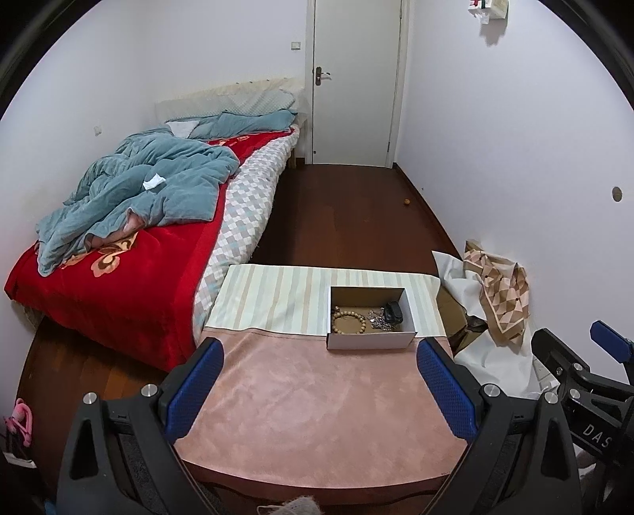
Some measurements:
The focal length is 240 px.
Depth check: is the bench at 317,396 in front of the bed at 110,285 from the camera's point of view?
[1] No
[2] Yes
2
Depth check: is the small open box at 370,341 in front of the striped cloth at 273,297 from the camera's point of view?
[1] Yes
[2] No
1
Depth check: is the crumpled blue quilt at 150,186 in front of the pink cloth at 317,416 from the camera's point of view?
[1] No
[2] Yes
1
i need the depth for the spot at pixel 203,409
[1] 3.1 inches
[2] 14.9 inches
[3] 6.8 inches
2
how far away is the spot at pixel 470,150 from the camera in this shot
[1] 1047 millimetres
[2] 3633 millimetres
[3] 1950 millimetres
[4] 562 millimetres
1
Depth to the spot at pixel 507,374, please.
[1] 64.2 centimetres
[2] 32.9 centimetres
1
